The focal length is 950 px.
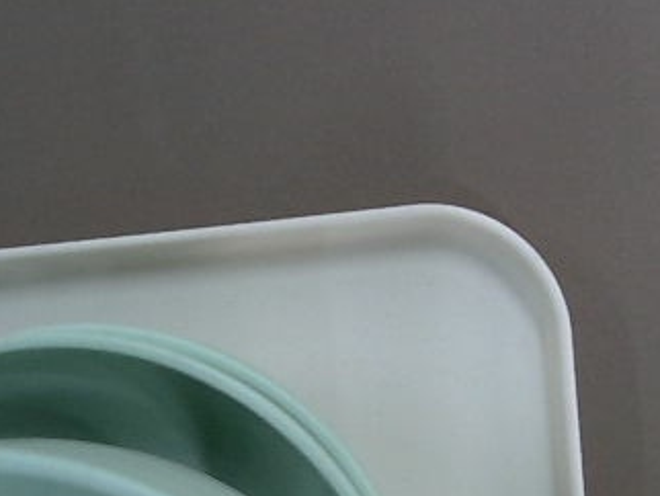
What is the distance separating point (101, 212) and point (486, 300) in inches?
4.09

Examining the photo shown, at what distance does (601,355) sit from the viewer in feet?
0.773

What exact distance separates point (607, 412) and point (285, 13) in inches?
5.12

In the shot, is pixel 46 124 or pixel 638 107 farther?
pixel 46 124

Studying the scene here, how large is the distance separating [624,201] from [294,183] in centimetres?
8.3

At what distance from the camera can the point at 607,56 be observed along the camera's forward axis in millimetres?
236

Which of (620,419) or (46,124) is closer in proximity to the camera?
(620,419)

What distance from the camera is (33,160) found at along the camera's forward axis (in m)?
0.258

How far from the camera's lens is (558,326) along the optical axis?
0.758 ft

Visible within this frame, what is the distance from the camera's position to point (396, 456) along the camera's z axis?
0.241 meters

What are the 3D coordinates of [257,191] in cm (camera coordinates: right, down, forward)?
(-1.9, -1.4, 24.8)

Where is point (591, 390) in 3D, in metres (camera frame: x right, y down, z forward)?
(0.066, 0.036, 0.236)

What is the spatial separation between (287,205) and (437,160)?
0.040m

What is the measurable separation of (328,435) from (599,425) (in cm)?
6.9

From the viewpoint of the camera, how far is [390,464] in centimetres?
24.2

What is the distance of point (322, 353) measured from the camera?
0.244 metres

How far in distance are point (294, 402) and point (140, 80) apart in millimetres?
93

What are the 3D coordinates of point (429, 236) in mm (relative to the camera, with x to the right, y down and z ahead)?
(25, -3, 238)

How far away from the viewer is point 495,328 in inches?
9.35

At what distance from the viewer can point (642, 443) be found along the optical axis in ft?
0.769
